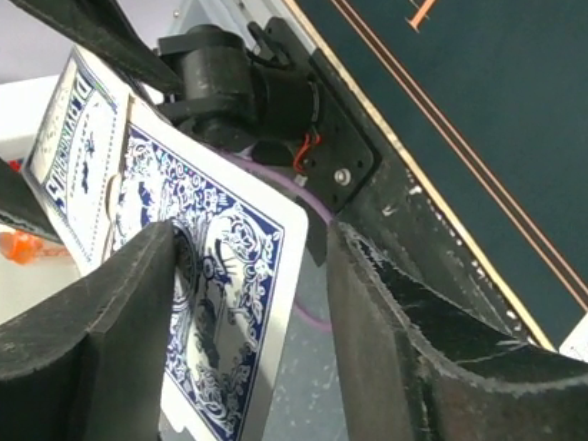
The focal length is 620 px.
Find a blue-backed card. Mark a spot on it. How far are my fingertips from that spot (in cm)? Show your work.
Where the fingertips would meet: at (247, 267), depth ≈ 14.8 cm
Blue-backed card: at (73, 162), depth ≈ 20.5 cm
Ahead = object depth − fingertip depth = 20.5 − 14.8 = 5.7 cm
Right of the fingertips ≈ -5.8 cm
Down from the fingertips ≈ -2.4 cm
Straight-line distance = √(ahead² + right² + down²) = √(5.7² + (-5.8)² + (-2.4)²) = 8.5 cm
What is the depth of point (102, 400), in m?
0.070
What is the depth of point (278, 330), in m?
0.115
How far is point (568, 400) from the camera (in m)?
0.038
